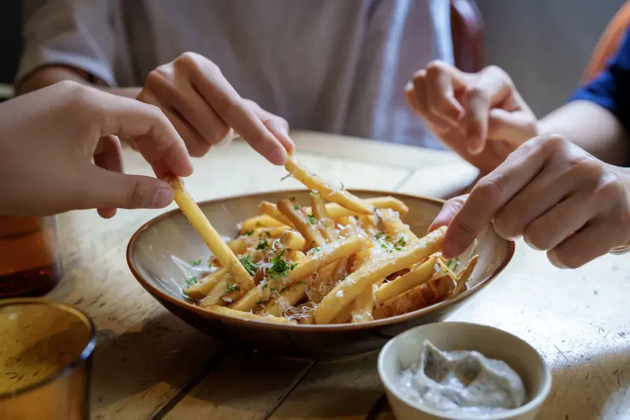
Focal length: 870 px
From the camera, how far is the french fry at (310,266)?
51.8 centimetres

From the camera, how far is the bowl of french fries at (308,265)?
51.8 centimetres

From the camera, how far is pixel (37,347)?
47.9 centimetres

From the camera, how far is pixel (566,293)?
60.6 centimetres

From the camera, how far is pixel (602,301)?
59.4 centimetres

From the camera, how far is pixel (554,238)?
50.8 centimetres

